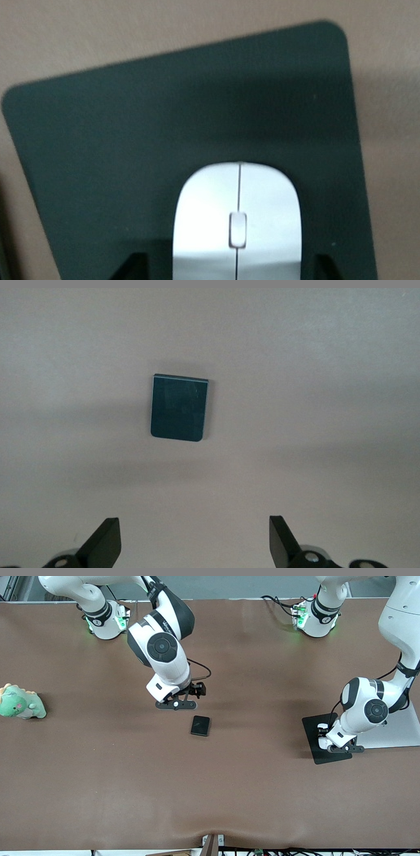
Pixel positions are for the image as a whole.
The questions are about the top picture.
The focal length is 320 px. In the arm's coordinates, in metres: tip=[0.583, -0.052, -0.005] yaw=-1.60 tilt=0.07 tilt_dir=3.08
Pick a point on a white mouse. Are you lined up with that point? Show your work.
White mouse: at (237, 250)
Where the gripper would land: (230, 274)
Error right in the picture ≈ 0.005 m
Error up in the picture ≈ 0.026 m
Picture right, in the arm's axes = (cos(yaw), sin(yaw)) = (cos(-1.60), sin(-1.60)) = (-0.029, -1.000)
Picture up, in the arm's axes = (-sin(yaw), cos(yaw)) = (1.000, -0.029)
Move = error right × picture right + error up × picture up = 0.005 × (-0.029, -1.000) + 0.026 × (1.000, -0.029) = (0.026, -0.006) m
Target = tip + move = (0.583, -0.052) + (0.026, -0.006) = (0.609, -0.058) m
Length of the move = √(0.026² + (-0.006)²) = 0.027 m
Lined up (within 0.02 m)? 0.027 ≥ 0.02, so no
